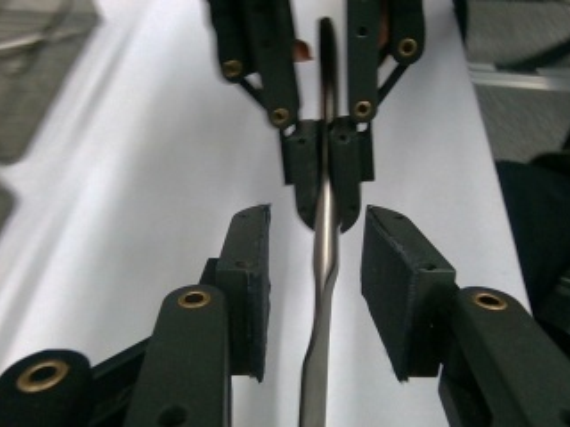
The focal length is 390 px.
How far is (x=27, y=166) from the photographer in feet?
0.74

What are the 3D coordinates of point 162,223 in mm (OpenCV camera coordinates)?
(-65, 5, 205)

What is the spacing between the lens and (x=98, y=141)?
0.23 meters

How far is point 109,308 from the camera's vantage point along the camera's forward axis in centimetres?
18.1

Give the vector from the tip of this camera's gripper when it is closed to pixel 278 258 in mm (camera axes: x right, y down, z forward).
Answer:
(-12, 15, 80)

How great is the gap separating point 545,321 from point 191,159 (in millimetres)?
256

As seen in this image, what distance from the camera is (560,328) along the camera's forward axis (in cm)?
25.1

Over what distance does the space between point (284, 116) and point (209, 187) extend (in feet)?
0.31

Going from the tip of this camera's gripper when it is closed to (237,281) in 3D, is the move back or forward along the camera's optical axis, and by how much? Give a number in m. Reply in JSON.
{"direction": "back", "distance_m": 0.041}

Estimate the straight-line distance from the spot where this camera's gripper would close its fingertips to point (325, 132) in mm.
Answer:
40

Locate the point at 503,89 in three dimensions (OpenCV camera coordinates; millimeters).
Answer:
(642, -365, 1133)

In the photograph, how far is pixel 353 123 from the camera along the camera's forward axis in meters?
0.12

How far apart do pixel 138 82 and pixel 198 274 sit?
0.493 feet

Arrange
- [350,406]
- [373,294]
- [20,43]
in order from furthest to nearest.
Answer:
[20,43]
[350,406]
[373,294]

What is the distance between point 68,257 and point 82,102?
11.3 centimetres

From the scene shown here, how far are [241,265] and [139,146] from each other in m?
0.18

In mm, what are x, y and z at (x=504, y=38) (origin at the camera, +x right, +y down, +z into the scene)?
(706, -563, 1234)

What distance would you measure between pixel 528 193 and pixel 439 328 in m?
0.29

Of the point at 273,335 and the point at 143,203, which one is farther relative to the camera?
the point at 143,203

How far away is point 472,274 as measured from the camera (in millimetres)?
189

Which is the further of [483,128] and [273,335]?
[483,128]

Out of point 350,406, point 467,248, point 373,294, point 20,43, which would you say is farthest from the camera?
point 20,43

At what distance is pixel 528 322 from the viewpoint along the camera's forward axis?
63mm

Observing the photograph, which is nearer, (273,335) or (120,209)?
(273,335)

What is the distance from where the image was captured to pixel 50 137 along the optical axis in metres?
0.24

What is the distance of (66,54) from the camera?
10.19 inches

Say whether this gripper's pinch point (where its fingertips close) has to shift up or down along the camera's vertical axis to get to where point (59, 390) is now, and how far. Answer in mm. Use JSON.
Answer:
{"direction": "down", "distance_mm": 16}
